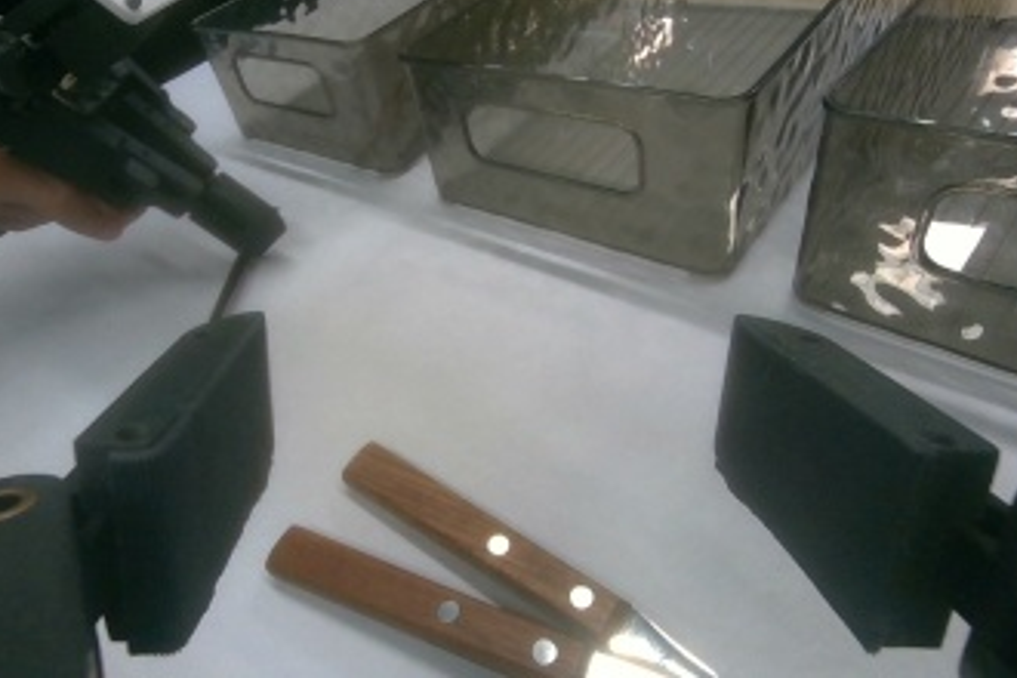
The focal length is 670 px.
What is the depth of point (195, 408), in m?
0.07
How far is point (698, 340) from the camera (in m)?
0.24
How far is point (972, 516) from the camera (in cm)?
6.4
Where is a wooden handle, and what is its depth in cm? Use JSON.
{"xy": [519, 648], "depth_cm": 16.4}
